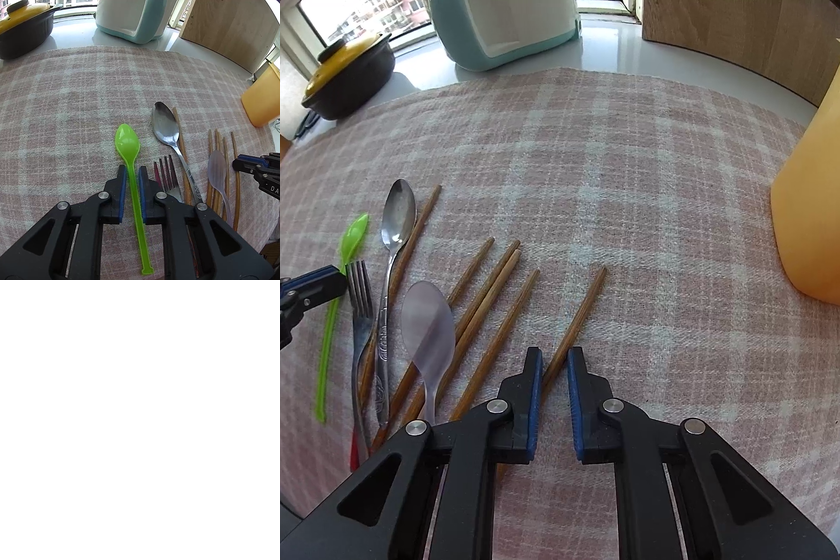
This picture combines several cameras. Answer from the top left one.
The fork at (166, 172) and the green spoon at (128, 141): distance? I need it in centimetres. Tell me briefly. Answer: Roughly 5.4 cm.
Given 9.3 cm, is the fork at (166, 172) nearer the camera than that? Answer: No.
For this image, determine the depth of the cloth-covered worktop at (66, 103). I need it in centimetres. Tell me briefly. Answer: 13.3 cm, roughly.
